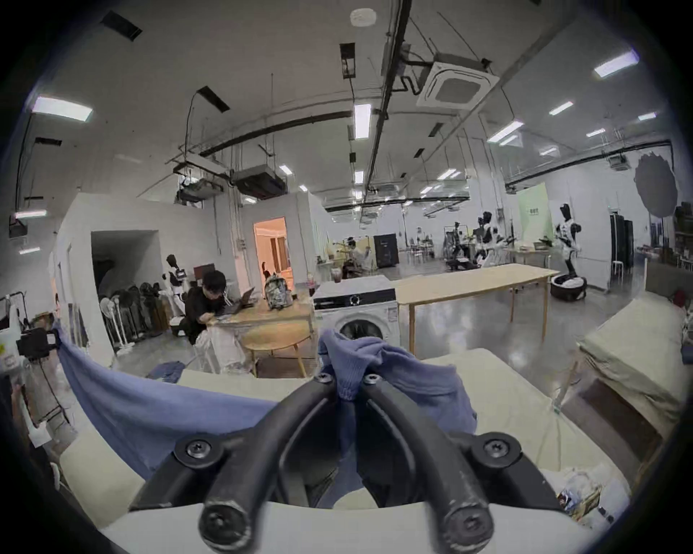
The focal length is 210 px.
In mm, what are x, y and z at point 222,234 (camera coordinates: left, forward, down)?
(3846, 5569, -1320)

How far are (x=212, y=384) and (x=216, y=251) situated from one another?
6.05 metres

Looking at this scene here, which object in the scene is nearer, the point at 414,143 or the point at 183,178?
the point at 183,178

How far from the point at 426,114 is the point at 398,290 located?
6694 mm

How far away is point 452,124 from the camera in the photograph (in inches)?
209.98

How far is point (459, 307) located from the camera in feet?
10.53

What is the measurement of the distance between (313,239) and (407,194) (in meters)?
4.56

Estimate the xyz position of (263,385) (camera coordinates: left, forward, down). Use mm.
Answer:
(411, 877, 535)

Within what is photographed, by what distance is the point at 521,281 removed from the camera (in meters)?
1.32

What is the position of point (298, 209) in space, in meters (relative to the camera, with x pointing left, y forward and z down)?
(1.531, 6.190, -2.176)

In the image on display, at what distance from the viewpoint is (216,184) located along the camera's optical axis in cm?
483.8

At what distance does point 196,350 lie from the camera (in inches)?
60.99

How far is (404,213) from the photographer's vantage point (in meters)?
7.63

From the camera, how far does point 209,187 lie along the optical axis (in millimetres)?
4549

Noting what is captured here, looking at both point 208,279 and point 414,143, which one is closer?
point 208,279

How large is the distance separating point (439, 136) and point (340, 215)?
5.38m

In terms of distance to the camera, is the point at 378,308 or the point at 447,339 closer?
the point at 378,308

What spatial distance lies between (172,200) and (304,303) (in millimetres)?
5803

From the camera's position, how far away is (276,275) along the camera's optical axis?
5.547 feet

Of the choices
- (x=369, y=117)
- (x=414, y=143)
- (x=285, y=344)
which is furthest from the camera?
(x=414, y=143)

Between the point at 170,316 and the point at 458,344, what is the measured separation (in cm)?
572.7

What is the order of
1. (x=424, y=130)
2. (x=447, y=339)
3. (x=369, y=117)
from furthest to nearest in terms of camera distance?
(x=424, y=130), (x=369, y=117), (x=447, y=339)

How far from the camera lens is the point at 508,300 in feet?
9.43
